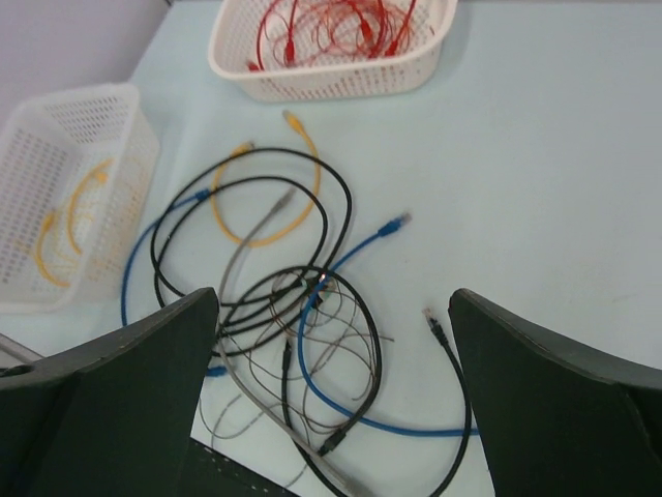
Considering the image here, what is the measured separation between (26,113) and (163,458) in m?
0.77

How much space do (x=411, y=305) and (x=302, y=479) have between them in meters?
0.22

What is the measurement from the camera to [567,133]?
483mm

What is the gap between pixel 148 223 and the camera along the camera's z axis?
0.62 metres

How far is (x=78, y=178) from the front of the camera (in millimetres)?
703

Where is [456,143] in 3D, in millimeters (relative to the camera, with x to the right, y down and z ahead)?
(156, -139, 520)

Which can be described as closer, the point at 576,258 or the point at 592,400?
the point at 592,400

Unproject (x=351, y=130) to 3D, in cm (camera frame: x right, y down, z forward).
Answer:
(2.2, -17.1, 57.5)

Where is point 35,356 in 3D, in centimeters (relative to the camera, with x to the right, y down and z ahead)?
(-45.0, 15.8, 60.0)

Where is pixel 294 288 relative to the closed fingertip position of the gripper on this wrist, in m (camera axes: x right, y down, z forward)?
(-0.051, 0.030, 0.360)

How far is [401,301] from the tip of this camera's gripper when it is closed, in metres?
0.33

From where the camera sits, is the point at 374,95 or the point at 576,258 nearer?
the point at 576,258

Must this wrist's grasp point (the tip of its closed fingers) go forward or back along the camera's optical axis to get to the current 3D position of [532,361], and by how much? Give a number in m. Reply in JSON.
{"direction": "back", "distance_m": 0.063}

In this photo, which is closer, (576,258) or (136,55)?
(576,258)

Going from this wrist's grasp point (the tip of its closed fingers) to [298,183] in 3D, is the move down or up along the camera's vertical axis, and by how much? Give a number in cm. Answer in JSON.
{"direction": "up", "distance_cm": 10.6}

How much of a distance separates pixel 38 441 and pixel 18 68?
0.82 m

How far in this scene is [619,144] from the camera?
1.512 feet

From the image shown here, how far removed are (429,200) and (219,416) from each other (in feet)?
1.21

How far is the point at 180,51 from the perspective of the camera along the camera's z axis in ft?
2.47

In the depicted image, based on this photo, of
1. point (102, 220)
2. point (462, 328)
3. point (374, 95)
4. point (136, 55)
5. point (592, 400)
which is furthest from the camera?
point (136, 55)

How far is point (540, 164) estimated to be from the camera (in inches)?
18.85

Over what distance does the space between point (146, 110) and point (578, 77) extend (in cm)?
68.3

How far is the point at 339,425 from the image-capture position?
1.450 ft

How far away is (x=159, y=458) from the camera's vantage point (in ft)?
0.33

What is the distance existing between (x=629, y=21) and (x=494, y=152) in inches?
9.72

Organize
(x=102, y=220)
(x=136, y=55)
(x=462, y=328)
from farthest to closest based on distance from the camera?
(x=136, y=55), (x=102, y=220), (x=462, y=328)

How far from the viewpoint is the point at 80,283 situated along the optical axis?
0.49 meters
